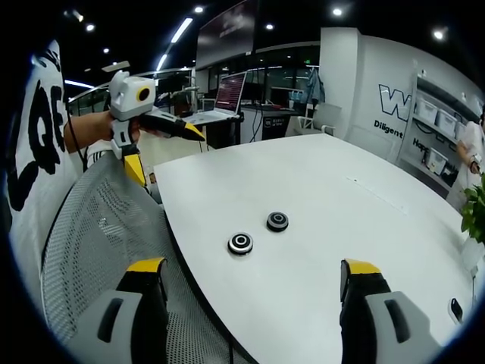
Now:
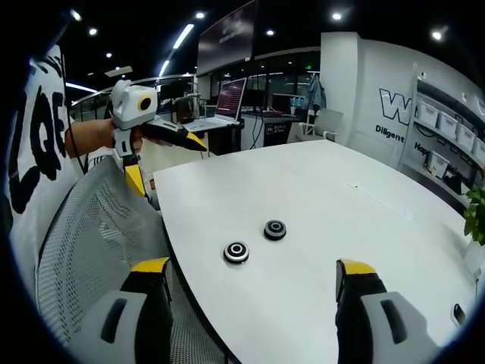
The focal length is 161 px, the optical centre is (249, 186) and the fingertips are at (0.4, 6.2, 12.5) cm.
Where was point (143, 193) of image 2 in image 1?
[144, 183]
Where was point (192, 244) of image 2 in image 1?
[195, 237]
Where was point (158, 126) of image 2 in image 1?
[155, 116]
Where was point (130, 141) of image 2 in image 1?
[129, 132]
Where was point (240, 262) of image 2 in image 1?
[244, 253]
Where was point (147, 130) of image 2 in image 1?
[145, 121]
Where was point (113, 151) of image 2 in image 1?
[111, 143]
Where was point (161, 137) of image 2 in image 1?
[159, 128]
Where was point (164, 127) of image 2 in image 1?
[161, 118]
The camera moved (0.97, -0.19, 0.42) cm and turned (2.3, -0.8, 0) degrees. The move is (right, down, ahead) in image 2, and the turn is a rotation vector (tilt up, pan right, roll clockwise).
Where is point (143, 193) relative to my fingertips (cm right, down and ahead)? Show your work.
Match in image 1: (144, 183)
Lens distortion: too large to triangulate
Depth ≈ 16.8 cm
Right of the camera ≈ -13.1 cm
Down from the camera ≈ 0.9 cm
From the fingertips = (right, down, depth) - fingertips = (-13.1, 0.9, 16.8) - (0.4, 6.2, 12.5) = (-13.5, -5.3, 4.3) cm
Is that point where the fingertips would close? no
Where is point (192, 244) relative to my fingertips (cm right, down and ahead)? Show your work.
Match in image 1: (195, 237)
Lens distortion: small
With the camera's turn undone = (195, 237) rotated by (-2.3, 0.8, 0) degrees = (197, 244)
Shift in x = 197 - 192 = 5 px, too small to triangulate
Depth ≈ 27.7 cm
Right of the camera ≈ -10.9 cm
Down from the camera ≈ 11.1 cm
From the fingertips = (right, down, depth) - fingertips = (-10.9, 11.1, 27.7) - (0.4, 6.2, 12.5) = (-11.3, 4.9, 15.2) cm
Is that point where the fingertips would close? no
